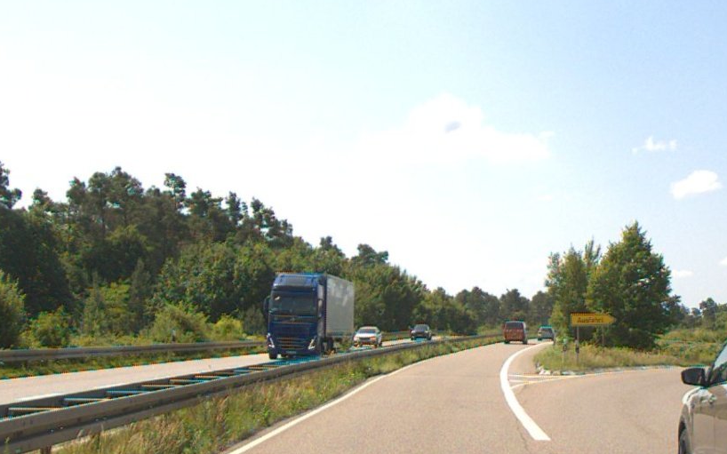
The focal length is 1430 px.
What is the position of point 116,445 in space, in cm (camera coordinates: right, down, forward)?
(-239, 202, 1394)

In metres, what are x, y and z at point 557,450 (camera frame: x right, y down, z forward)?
(2.63, 2.87, 19.16)

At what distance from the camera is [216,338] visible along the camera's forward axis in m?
73.9

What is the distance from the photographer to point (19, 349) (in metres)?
45.6

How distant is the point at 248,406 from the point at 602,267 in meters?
53.1

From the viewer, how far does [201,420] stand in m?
20.5

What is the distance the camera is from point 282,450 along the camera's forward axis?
60.8ft

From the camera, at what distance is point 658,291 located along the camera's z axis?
7249 cm

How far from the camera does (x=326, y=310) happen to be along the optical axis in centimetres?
6975

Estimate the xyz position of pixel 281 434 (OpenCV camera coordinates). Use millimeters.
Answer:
(-1207, 2927, 21101)

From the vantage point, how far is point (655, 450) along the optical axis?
1915 cm

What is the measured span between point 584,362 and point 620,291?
16.6 meters

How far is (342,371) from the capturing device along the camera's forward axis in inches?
1598

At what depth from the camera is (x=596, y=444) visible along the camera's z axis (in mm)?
20131
